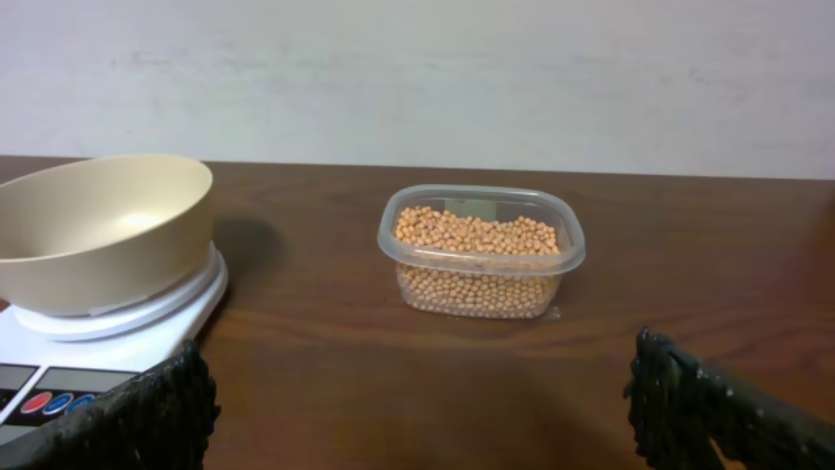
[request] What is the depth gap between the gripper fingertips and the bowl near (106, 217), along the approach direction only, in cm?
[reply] Approximately 27.2 cm
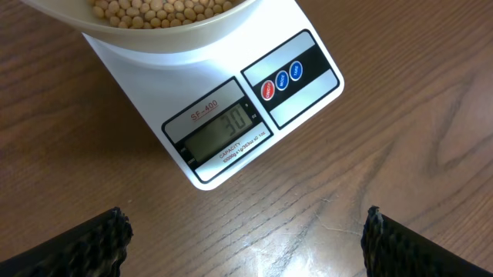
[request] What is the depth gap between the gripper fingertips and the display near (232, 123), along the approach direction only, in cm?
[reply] Approximately 10.7 cm
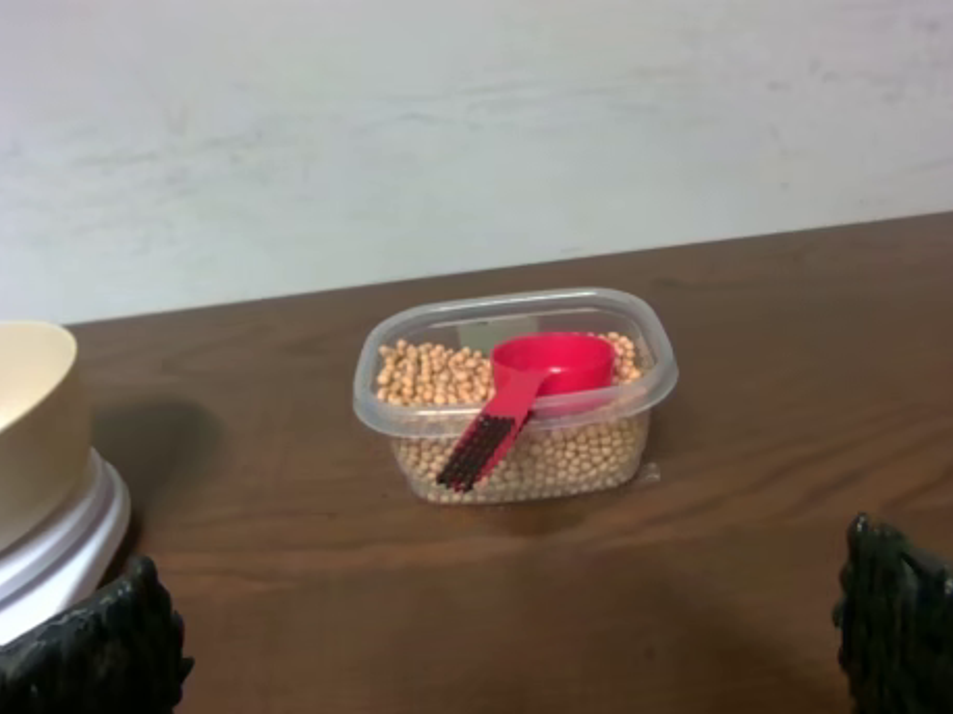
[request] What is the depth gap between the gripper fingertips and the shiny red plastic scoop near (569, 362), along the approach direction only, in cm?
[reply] Approximately 26.5 cm
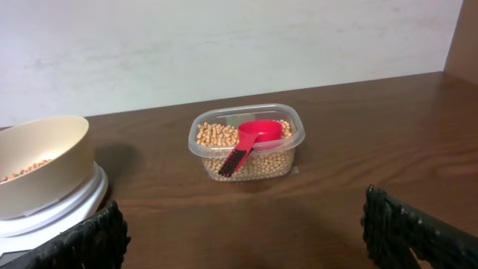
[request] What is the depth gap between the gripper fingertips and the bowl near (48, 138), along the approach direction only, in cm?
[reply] Approximately 26.5 cm
